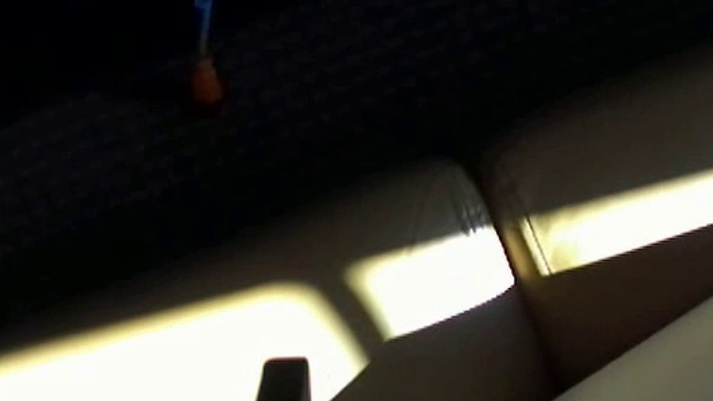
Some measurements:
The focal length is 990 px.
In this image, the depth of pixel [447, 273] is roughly 75.3 centimeters.
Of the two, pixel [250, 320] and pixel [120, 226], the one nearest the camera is pixel [250, 320].
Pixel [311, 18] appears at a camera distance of 120.4 centimeters.
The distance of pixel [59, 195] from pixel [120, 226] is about 8.1 centimeters.
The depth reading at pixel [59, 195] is 121.4 centimeters.
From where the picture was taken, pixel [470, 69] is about 119.5 centimeters away.
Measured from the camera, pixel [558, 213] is 75.5 centimeters away.
